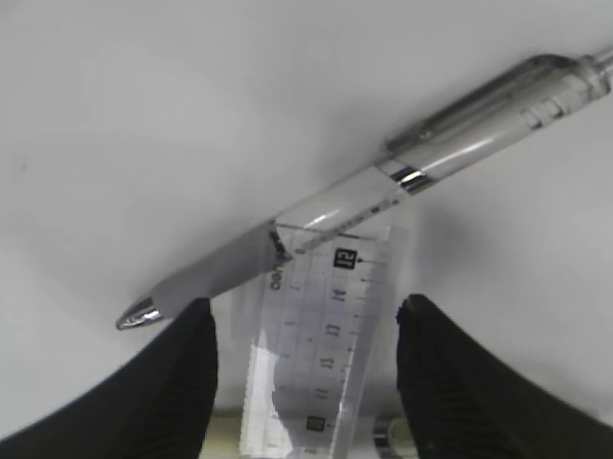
Q1. If I want a cropped picture showing the ruler @ x=320, y=300 without the grey pen @ x=550, y=86, should I cut from the left or right side? Return JSON.
A1. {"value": "right"}

Q2. Asked which side of the grey pen @ x=550, y=86 the ruler @ x=320, y=300 is on, which answer would be a lie, left or right? Return JSON.
A2. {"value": "right"}

Q3. Using the usual image convention with the origin at the top-left corner, which has a greater row index: the ruler @ x=320, y=300 or the grey pen @ x=550, y=86? Return JSON.
A3. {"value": "the ruler"}

